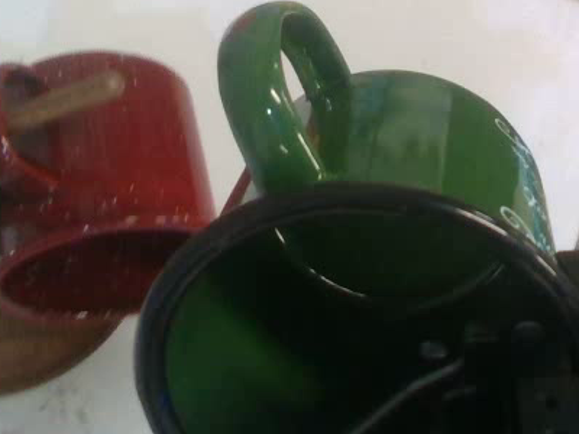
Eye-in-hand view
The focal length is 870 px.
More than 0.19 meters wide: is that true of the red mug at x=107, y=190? no
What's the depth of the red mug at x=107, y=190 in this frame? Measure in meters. Looks like 0.331 meters.
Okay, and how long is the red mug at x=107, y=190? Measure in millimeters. I make the red mug at x=107, y=190 about 121 millimeters.
